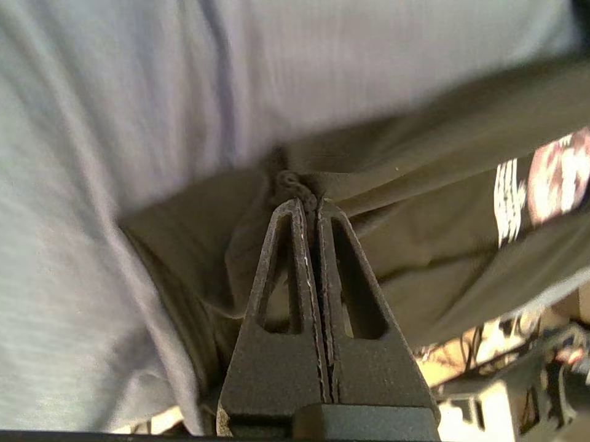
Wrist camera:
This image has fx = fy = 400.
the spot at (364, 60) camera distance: 28.0 centimeters
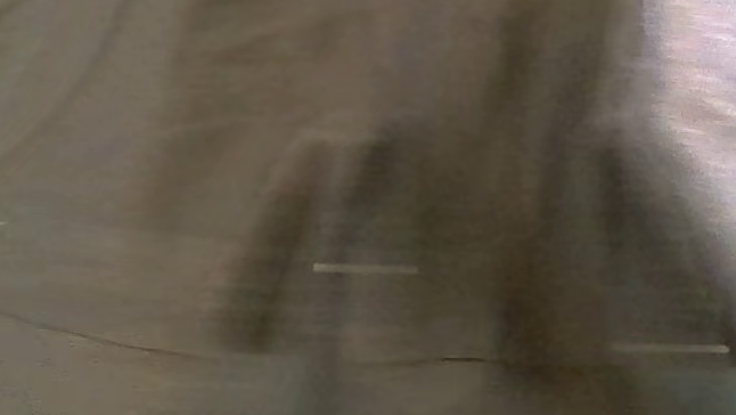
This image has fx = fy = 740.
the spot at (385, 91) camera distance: 16.0 centimeters
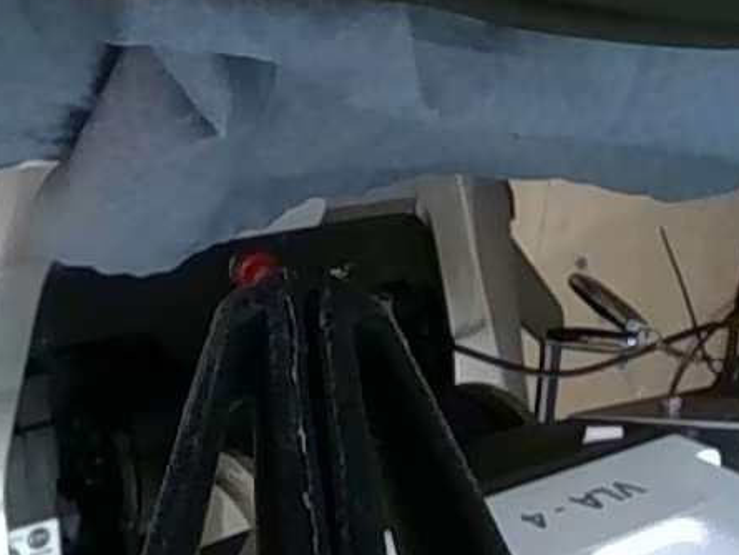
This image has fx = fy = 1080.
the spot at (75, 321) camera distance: 57.8 centimeters
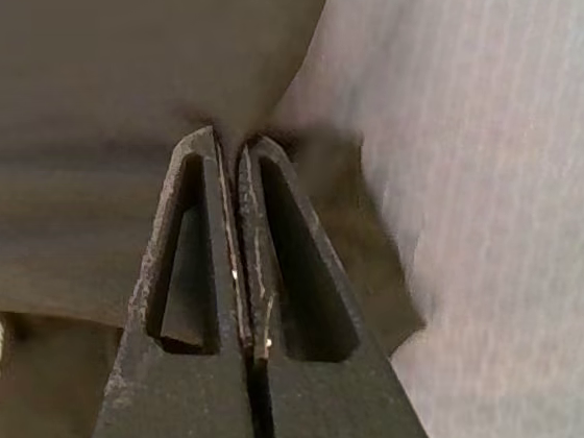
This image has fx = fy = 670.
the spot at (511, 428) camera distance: 21.4 centimeters
